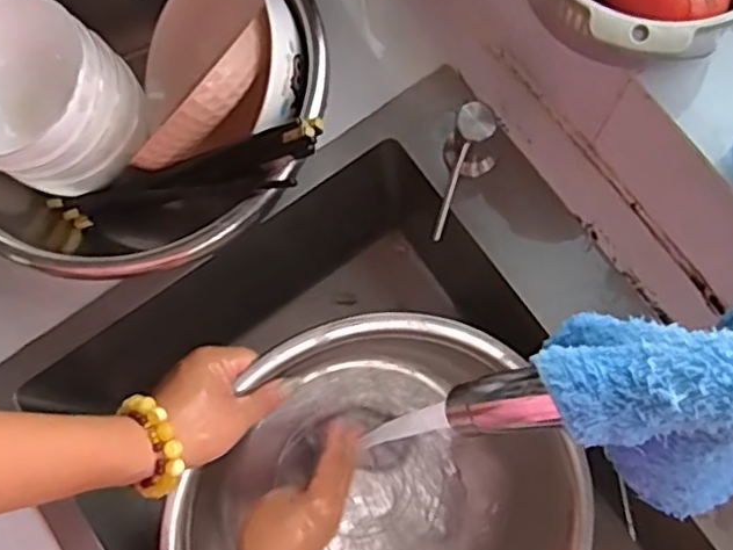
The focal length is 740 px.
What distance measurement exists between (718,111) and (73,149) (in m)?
0.43

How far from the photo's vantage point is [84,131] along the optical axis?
51.0 centimetres

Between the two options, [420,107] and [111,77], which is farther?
[420,107]

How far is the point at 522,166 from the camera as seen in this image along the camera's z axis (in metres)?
0.72

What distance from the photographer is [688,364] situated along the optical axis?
0.23 metres

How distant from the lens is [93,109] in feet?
1.67

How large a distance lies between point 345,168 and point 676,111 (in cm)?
25.1

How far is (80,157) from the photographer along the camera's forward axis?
518 millimetres

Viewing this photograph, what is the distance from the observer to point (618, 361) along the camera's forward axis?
9.36 inches

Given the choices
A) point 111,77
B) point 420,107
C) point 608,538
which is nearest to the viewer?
point 111,77

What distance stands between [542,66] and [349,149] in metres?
0.16

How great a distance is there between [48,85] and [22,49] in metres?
0.03

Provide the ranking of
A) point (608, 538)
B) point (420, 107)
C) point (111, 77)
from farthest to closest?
point (608, 538) > point (420, 107) > point (111, 77)

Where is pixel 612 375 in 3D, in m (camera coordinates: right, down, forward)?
(0.080, 0.033, 0.235)

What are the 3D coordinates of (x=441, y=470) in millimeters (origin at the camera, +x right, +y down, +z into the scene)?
(72, 186, 696)

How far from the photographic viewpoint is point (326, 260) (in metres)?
0.72

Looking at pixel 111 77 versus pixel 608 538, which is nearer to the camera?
pixel 111 77

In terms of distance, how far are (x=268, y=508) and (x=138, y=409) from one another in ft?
0.48

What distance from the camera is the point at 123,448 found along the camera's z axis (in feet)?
1.51

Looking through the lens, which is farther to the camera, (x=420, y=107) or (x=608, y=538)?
(x=608, y=538)

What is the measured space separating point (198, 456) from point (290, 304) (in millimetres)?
263

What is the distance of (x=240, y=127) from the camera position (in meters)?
0.49

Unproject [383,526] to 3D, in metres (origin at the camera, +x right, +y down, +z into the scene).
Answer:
(0.017, 0.235, 0.685)
